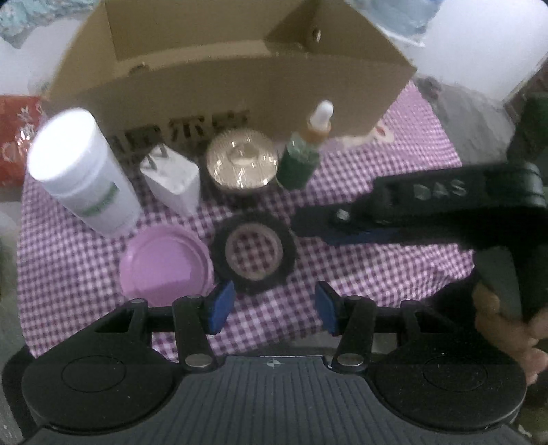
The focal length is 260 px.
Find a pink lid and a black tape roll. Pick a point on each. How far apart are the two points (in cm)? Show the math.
Pink lid: pixel (166, 263), depth ≈ 18.7 cm
Black tape roll: pixel (244, 284), depth ≈ 18.5 cm
Offset across the image ≈ 6.4 cm
Depth offset = 18.7 − 18.5 = 0.2 cm
Straight-line distance = √(offset across the image² + depth offset²) = √(6.4² + 0.2²) = 6.4 cm
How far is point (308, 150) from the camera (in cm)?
18.1
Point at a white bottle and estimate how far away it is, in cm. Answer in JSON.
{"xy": [71, 158], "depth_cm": 9.8}
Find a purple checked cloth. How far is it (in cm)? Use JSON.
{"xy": [67, 266], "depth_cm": 16.6}
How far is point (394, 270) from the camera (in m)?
0.222
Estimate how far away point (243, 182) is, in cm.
18.1
